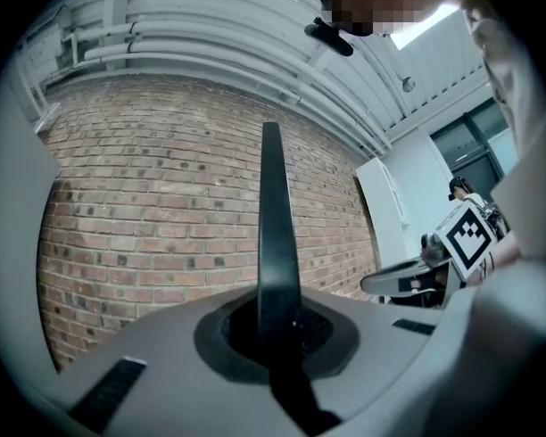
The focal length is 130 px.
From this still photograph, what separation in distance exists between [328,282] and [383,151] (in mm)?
2435

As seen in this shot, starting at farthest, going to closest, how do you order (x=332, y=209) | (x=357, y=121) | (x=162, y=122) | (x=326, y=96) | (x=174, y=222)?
1. (x=357, y=121)
2. (x=326, y=96)
3. (x=332, y=209)
4. (x=162, y=122)
5. (x=174, y=222)

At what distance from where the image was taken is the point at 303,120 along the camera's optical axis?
4.093 feet

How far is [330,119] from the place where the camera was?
1306 millimetres

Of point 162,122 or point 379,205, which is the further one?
point 379,205

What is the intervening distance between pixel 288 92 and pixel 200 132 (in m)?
0.998

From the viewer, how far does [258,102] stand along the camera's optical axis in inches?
38.03

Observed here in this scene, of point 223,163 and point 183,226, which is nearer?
point 183,226

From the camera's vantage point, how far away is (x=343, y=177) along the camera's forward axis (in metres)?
1.219

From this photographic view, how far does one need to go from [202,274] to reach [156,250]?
0.189 m

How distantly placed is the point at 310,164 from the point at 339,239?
602mm

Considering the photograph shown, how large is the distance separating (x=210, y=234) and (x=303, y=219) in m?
0.507

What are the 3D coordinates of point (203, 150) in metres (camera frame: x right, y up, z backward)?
(-0.347, 0.345, -0.584)

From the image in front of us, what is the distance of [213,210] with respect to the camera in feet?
1.747

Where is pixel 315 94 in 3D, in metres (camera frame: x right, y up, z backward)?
(0.435, 1.241, -1.018)

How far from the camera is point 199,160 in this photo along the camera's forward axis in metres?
0.559

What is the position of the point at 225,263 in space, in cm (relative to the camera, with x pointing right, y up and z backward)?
(-18.6, -17.8, -49.4)

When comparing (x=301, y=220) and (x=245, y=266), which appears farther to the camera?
(x=301, y=220)

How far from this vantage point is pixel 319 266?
72.7 centimetres

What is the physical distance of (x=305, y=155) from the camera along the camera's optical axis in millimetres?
997

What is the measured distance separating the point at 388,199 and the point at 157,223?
63.41 inches

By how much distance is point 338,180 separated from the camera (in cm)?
114.0

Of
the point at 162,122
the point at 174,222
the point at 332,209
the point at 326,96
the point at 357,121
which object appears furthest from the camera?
the point at 357,121
